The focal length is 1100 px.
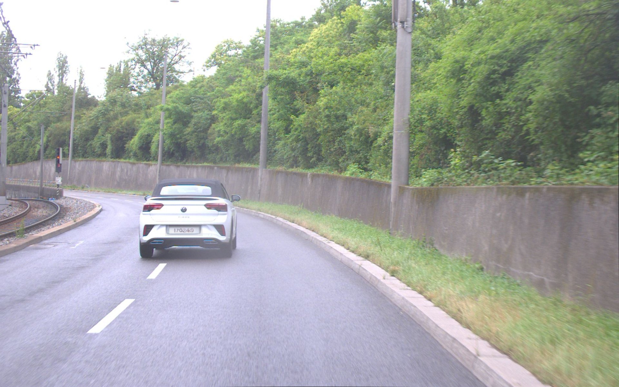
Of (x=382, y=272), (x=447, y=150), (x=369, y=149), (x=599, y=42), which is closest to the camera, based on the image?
(x=599, y=42)

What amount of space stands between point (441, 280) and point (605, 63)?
4.56m

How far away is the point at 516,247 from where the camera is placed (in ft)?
46.7

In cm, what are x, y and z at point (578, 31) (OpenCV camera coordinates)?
(427, -248, 1739)

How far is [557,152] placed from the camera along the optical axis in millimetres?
16170

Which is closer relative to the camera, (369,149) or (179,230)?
(179,230)

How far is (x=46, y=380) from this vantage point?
817cm

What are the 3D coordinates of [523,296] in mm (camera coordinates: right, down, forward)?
(2359, 1160, 12042)

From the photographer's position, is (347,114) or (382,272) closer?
(382,272)

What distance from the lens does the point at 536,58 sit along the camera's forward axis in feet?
56.6

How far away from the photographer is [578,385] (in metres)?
7.12

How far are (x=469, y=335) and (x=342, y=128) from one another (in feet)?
107

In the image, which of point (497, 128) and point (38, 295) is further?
point (497, 128)

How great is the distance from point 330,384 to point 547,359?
5.21 ft

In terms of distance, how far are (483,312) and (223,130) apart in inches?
2698

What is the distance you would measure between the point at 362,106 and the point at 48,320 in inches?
1226

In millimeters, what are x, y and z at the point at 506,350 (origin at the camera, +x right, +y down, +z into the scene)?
(1607, 1286, 8889)

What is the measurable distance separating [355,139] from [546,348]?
32.6m

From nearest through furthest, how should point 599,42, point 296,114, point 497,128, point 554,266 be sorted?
point 554,266 < point 599,42 < point 497,128 < point 296,114

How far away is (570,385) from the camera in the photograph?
723cm

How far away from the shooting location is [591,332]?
8.82 metres

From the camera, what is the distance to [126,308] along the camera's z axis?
12768 mm

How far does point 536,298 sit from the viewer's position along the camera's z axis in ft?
38.3
